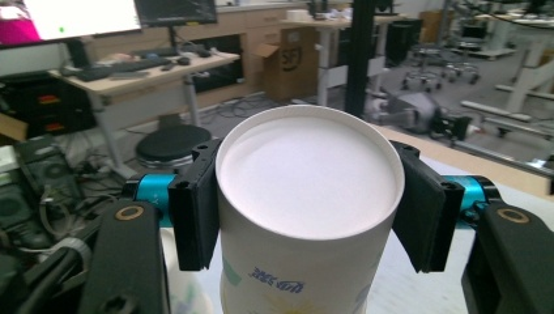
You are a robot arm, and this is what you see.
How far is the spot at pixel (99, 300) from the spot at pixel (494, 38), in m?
5.40
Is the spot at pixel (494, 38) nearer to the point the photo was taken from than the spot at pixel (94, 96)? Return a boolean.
False
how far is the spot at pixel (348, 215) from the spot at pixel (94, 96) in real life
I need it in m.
1.76
